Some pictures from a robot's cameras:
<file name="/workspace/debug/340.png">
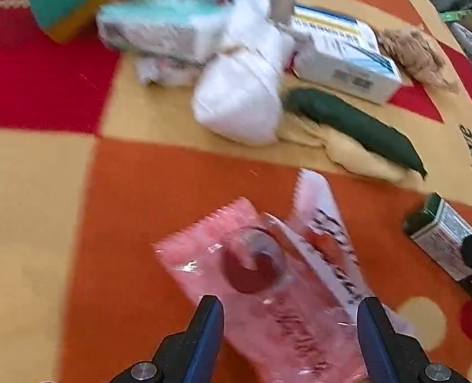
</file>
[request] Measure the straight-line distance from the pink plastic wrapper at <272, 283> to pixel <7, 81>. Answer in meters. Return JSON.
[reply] {"result_m": 0.19}
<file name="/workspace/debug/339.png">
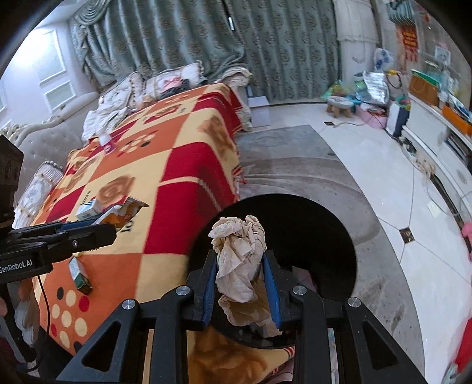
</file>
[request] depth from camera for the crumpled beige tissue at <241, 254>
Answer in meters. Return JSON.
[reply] {"result_m": 0.10}
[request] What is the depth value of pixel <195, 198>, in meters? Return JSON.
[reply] {"result_m": 0.28}
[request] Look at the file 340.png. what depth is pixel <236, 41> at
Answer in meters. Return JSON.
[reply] {"result_m": 0.17}
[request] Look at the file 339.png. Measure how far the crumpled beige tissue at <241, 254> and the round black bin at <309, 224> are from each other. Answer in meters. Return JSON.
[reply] {"result_m": 0.18}
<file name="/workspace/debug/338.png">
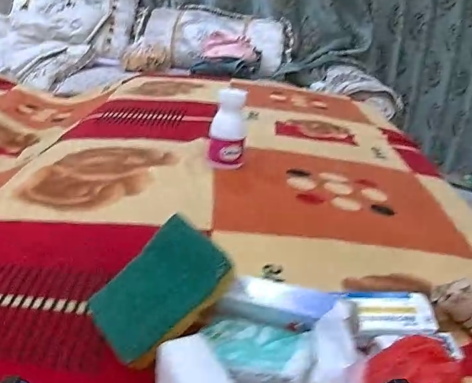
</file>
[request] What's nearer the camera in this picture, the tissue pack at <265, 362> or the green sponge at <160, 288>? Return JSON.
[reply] {"result": "tissue pack"}
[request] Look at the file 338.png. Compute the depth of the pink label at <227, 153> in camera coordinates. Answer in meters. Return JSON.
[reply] {"result_m": 0.56}
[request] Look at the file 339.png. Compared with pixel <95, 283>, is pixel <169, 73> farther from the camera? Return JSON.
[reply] {"result": true}
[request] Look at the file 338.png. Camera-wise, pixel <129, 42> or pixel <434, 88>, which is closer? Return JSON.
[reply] {"result": "pixel <129, 42>"}
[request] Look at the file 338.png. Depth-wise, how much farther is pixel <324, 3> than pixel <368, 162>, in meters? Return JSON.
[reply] {"result_m": 1.12}
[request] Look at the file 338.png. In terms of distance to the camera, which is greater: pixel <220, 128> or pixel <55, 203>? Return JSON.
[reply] {"result": "pixel <220, 128>"}
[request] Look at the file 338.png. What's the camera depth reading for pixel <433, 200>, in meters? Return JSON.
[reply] {"result_m": 0.58}
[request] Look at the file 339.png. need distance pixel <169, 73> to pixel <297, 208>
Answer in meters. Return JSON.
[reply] {"result_m": 1.81}
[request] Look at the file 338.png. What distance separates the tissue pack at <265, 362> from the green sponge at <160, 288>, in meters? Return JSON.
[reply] {"result_m": 0.08}
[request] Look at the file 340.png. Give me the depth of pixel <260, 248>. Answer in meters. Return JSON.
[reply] {"result_m": 0.14}
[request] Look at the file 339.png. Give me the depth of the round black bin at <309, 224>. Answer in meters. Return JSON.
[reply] {"result_m": 0.25}
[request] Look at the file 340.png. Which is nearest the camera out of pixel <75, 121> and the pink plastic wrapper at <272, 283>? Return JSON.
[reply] {"result": "pink plastic wrapper at <272, 283>"}
